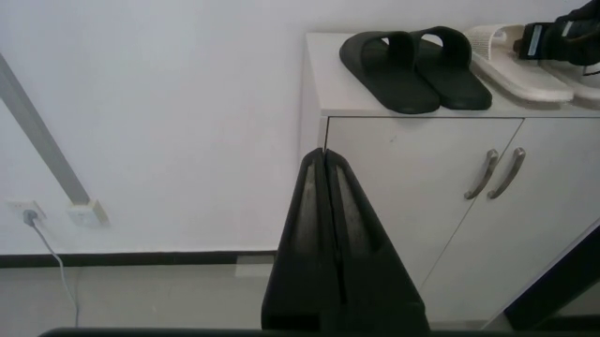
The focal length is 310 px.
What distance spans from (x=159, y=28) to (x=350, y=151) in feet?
1.064

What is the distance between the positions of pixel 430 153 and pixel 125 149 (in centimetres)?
50.1

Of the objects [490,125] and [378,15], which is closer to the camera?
[490,125]

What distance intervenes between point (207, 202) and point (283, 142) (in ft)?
0.721

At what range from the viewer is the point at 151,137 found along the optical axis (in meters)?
0.530

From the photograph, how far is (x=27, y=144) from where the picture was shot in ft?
1.717

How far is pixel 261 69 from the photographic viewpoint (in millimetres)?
468

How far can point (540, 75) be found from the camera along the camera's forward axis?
0.301m

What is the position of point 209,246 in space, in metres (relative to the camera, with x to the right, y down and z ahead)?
(-0.213, 0.185, 0.743)

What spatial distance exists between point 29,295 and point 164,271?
30.0 centimetres

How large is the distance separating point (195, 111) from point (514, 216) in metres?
0.491

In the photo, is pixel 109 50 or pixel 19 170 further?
pixel 19 170

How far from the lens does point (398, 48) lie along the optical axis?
31.8 cm

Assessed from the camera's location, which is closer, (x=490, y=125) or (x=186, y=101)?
(x=490, y=125)

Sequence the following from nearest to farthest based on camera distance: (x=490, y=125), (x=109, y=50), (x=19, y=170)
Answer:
(x=490, y=125)
(x=109, y=50)
(x=19, y=170)

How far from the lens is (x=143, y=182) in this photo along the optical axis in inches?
23.44

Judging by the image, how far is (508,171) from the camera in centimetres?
33.8

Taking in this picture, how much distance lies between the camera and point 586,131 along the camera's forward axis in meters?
0.309

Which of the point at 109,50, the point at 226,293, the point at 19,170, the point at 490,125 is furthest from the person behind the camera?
the point at 226,293

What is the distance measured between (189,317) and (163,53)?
1.875 ft

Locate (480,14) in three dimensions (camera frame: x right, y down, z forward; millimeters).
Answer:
(270, -230, 444)

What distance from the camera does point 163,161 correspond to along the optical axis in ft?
1.857

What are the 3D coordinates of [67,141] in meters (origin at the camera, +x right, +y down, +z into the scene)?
(-0.398, -0.050, 0.527)
